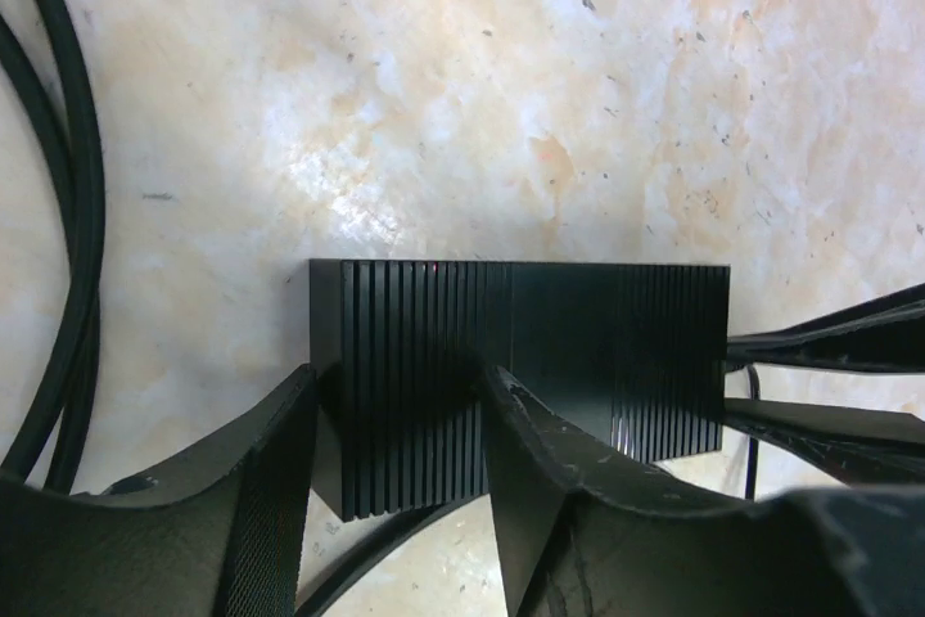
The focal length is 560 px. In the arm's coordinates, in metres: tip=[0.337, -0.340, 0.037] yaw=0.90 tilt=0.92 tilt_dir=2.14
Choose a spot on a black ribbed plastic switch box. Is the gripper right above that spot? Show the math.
Black ribbed plastic switch box: pixel (603, 333)
Going straight down, the gripper lands at: (402, 380)
Gap right in the image ≈ 0.062 m
Gap up in the image ≈ 0.012 m
Image right, in the arm's axes = (cos(yaw), sin(yaw)) = (cos(0.90), sin(0.90)) = (0.622, 0.783)
Image up, in the arm's axes = (-sin(yaw), cos(yaw)) = (-0.783, 0.622)
Move = gap right × image right + gap up × image up = 0.062 × (0.622, 0.783) + 0.012 × (-0.783, 0.622) = (0.029, 0.056) m
New position = tip + move = (0.337, -0.340) + (0.029, 0.056) = (0.366, -0.284) m
Length of the move = √(0.029² + 0.056²) = 0.063 m
Lined up (within 0.02 m)? 0.063 ≥ 0.02, so no
